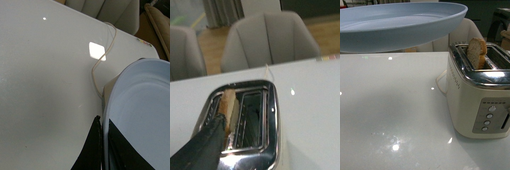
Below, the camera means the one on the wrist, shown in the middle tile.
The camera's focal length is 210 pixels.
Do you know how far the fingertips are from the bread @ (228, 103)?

29.0 centimetres

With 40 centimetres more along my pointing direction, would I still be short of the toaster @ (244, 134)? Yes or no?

no

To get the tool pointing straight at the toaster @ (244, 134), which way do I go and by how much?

left 7.6 centimetres, down 22.2 centimetres

